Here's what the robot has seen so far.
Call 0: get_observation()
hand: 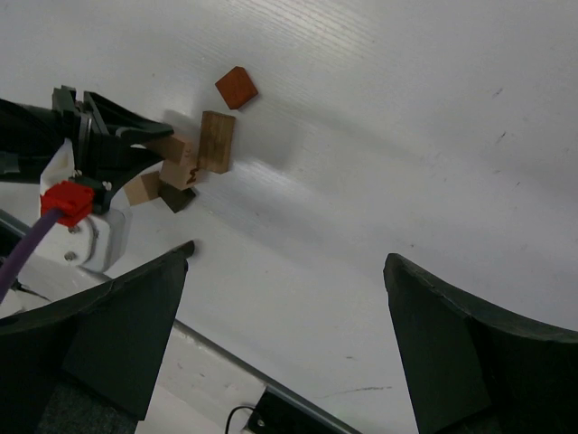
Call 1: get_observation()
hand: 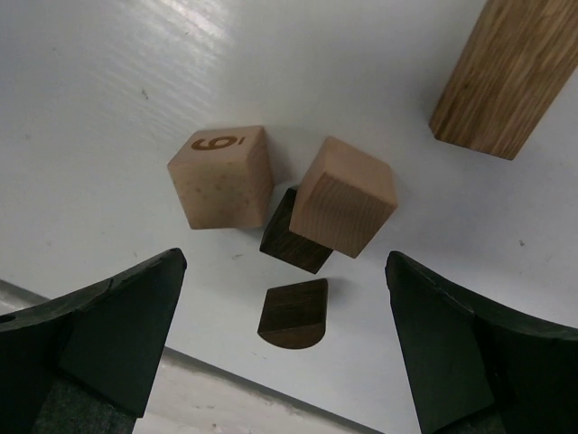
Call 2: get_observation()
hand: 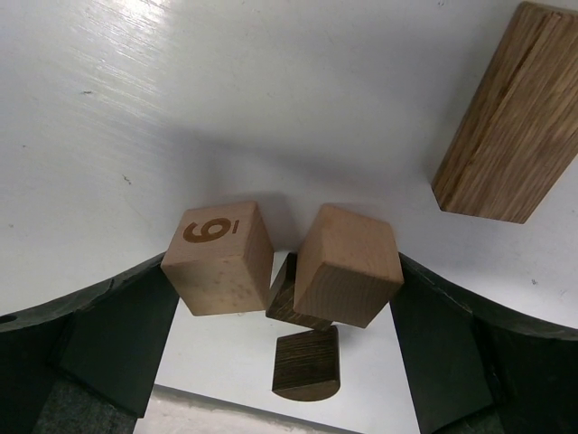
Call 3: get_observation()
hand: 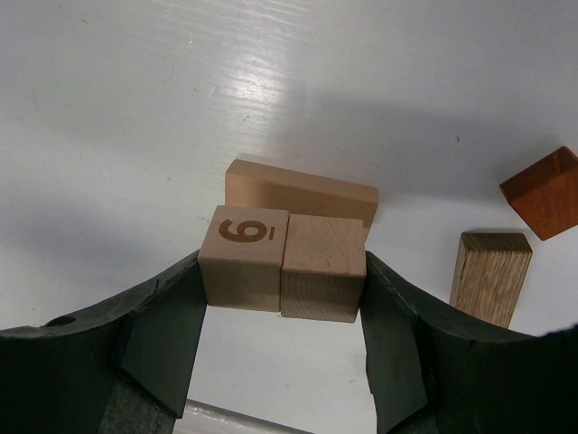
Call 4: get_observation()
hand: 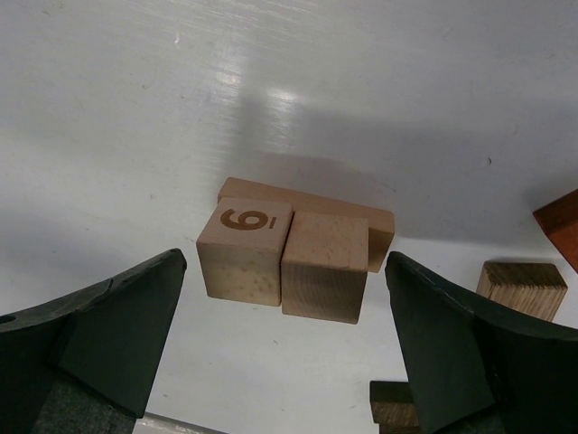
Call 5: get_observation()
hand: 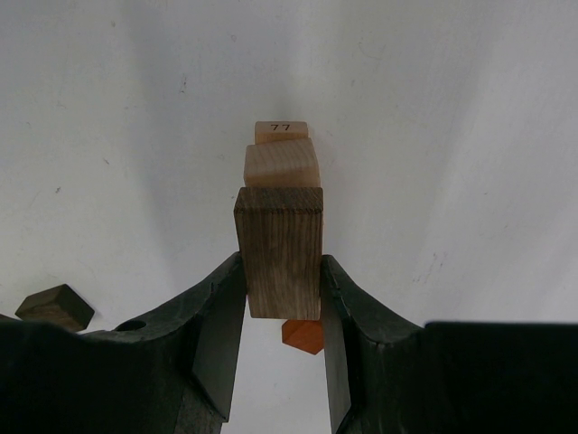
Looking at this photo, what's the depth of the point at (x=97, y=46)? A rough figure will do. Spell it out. One hundred forty-six millimetres
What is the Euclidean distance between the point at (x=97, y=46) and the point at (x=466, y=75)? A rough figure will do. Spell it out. One hundred sixty-two millimetres
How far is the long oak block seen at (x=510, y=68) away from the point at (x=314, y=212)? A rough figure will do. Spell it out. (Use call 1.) Seventy-seven millimetres
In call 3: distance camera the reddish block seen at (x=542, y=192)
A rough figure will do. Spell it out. One hundred forty-nine millimetres
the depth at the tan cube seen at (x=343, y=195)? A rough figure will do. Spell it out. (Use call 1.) One hundred twenty-five millimetres
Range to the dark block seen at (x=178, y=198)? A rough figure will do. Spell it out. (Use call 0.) Four hundred millimetres
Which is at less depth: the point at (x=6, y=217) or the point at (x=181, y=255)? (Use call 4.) The point at (x=181, y=255)
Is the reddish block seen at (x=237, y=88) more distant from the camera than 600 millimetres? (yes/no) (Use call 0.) No
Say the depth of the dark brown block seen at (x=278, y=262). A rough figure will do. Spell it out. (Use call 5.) One hundred thirty-two millimetres
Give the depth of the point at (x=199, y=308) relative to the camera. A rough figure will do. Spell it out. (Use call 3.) One hundred thirty millimetres
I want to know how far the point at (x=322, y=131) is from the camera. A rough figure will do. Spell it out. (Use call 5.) One hundred seventy-four millimetres
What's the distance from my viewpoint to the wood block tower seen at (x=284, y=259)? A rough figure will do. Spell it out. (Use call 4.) One hundred twenty-two millimetres
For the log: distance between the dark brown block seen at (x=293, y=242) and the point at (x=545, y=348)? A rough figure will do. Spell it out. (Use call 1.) One hundred twelve millimetres
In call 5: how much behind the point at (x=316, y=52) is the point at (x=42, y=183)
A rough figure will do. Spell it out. Twenty-seven millimetres
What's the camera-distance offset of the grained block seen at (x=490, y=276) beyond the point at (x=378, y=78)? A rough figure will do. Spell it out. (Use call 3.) Thirty-one millimetres
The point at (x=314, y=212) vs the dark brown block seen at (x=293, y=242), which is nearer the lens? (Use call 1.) The point at (x=314, y=212)
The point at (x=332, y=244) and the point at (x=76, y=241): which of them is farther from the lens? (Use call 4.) The point at (x=76, y=241)
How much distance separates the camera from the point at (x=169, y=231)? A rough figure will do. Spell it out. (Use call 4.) One hundred eighty-four millimetres
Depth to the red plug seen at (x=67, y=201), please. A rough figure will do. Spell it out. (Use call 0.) One hundred eighty-eight millimetres
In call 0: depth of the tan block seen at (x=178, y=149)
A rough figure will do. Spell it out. Three hundred forty-seven millimetres
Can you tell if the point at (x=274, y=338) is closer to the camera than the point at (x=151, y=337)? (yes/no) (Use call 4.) No
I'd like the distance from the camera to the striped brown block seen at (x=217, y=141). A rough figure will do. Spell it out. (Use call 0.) Three hundred sixty-one millimetres
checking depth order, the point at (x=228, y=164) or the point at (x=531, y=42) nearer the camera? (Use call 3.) The point at (x=531, y=42)
